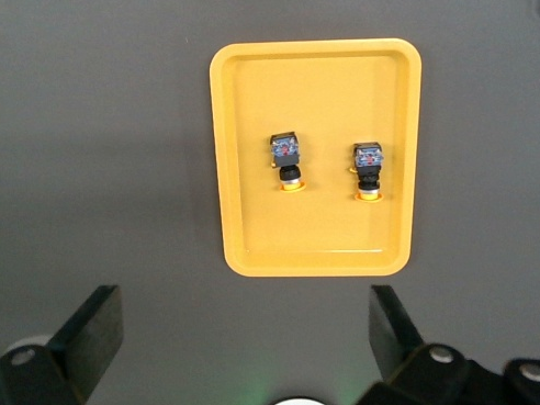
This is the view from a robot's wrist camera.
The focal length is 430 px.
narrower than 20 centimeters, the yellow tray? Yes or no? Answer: No
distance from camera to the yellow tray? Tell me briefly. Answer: Estimated at 56.8 centimeters.
